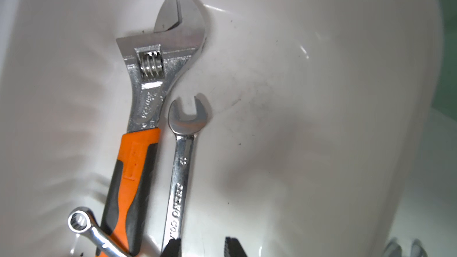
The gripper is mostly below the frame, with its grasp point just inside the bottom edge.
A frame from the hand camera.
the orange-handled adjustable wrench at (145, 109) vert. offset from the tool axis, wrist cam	up 0.05m
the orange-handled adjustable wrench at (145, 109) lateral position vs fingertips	left 0.04m
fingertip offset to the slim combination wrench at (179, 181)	left 0.01m / up 0.00m / forward 0.04m
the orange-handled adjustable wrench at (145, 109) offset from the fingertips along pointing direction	0.06m
